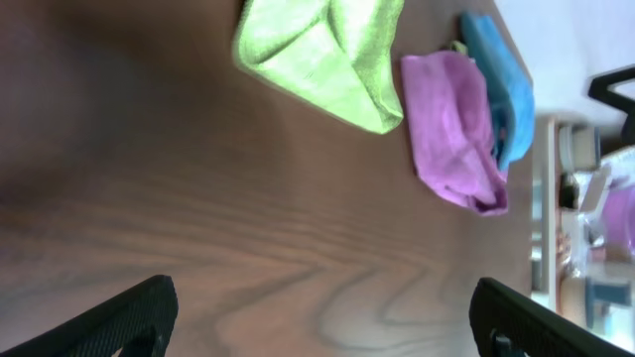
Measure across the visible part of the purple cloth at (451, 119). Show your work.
Physical size: about 22.1 cm
Edges: (440, 51), (466, 207)
Apparent size = sqrt((466 - 440)^2 + (207 - 51)^2) = 158 px
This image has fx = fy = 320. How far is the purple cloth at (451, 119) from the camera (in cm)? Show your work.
Distance from the camera = focal length * physical size / apparent size = 320 * 22.1 / 158 = 44.8 cm
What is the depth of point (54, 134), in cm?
13.7
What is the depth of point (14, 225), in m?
0.127
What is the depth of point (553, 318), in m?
0.068
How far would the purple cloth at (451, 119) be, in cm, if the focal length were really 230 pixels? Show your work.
Distance from the camera = focal length * physical size / apparent size = 230 * 22.1 / 158 = 32.2 cm
